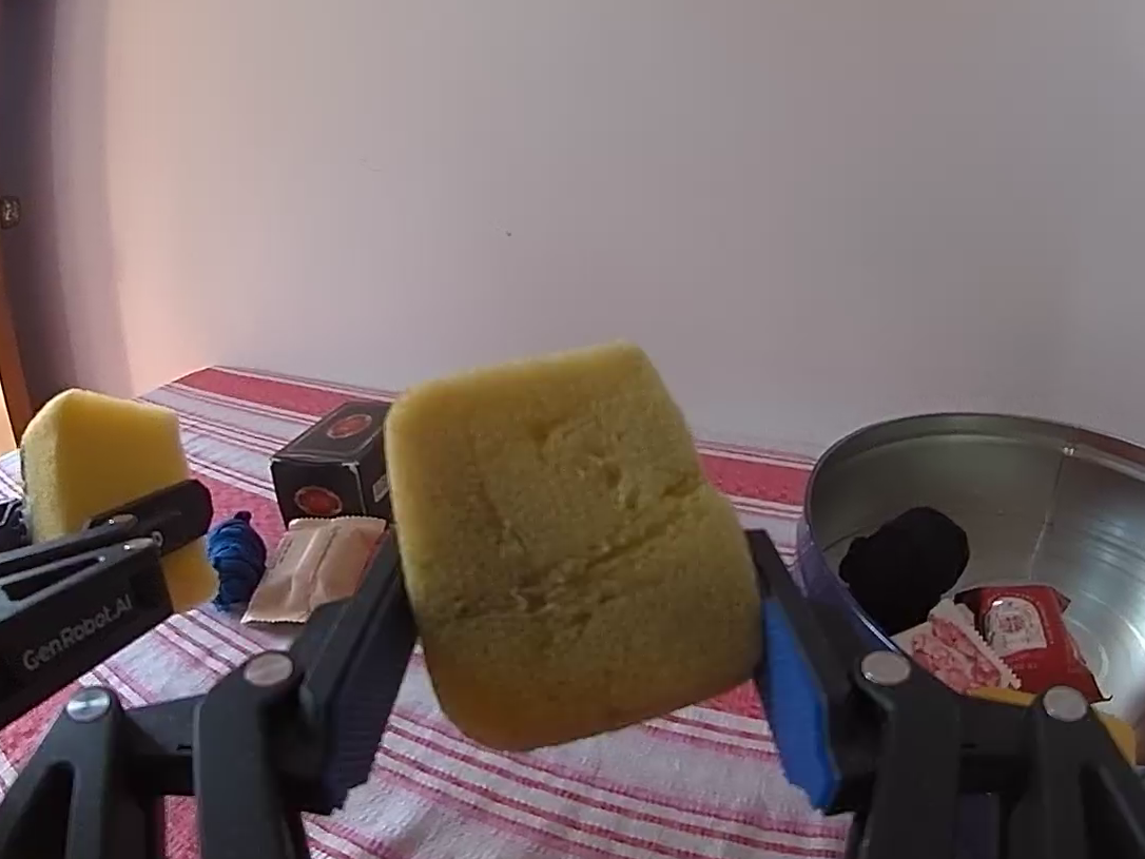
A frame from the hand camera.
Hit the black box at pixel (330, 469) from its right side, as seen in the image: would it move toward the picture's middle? no
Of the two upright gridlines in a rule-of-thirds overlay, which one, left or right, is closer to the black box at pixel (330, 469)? left
